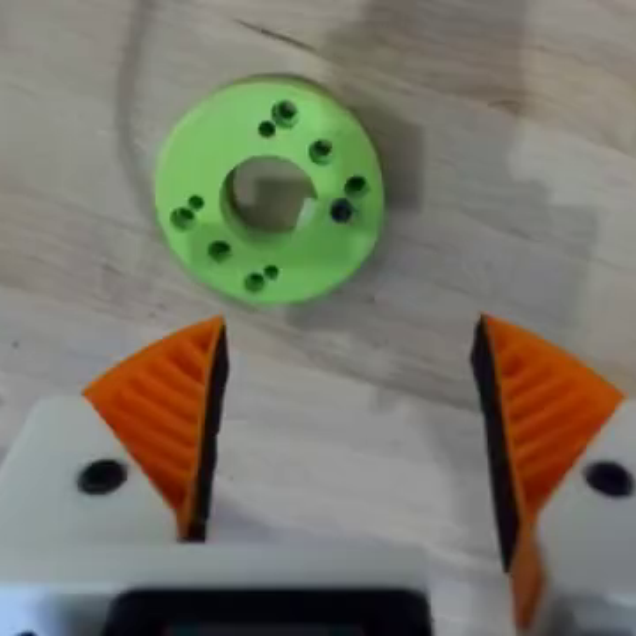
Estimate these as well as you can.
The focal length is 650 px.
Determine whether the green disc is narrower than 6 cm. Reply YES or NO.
NO
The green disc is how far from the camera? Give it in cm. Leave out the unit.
23.6
